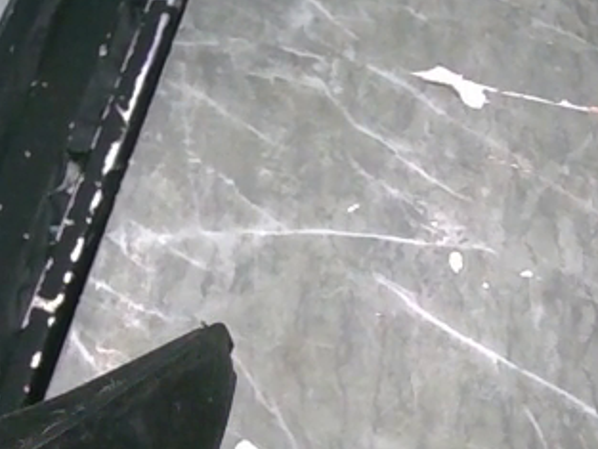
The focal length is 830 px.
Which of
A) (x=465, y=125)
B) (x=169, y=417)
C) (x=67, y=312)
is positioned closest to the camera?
(x=169, y=417)

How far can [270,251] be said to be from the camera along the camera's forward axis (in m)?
0.333

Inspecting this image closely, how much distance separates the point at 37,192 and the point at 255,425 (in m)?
0.124

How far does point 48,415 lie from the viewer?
11.1 cm

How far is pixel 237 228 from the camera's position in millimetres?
338

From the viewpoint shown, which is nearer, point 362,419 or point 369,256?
point 362,419

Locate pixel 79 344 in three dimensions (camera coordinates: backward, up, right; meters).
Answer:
(-0.321, -0.043, -0.076)

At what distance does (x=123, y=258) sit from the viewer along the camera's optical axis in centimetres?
33.4

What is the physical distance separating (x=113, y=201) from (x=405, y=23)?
0.479ft

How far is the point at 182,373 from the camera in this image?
134 millimetres

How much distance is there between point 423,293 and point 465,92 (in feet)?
0.314

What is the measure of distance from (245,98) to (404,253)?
0.095 meters

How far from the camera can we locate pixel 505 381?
1.005ft

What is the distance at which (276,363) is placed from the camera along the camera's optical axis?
0.314m

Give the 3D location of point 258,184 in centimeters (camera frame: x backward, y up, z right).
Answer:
(-34.5, 1.6, -1.4)

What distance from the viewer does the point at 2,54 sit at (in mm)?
371

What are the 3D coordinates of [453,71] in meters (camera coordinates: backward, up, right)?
(-0.364, 0.068, 0.068)

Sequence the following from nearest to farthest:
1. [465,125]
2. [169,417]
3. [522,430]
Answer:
[169,417] → [522,430] → [465,125]

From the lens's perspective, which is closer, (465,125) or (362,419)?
(362,419)

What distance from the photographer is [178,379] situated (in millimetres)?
133

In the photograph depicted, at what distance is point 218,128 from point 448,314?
121 millimetres

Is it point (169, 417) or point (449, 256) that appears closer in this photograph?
point (169, 417)

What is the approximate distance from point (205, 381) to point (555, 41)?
0.284 metres
